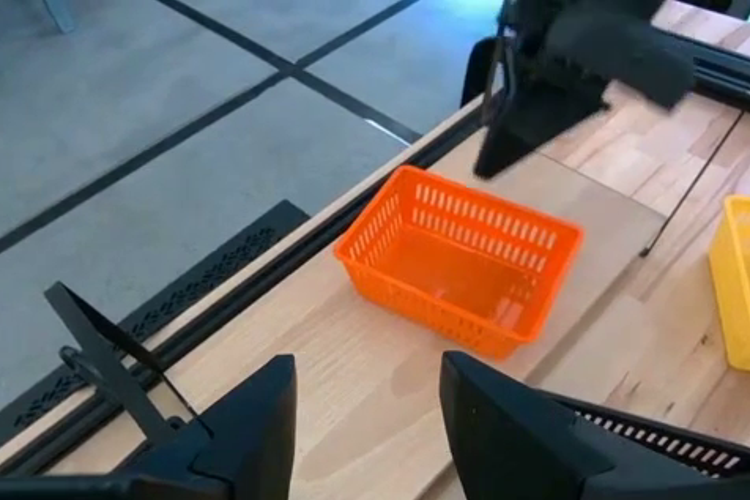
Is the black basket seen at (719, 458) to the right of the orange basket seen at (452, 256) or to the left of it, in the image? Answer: right
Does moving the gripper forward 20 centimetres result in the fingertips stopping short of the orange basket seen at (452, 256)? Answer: Yep
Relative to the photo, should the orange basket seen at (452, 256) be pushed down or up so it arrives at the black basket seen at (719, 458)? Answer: down
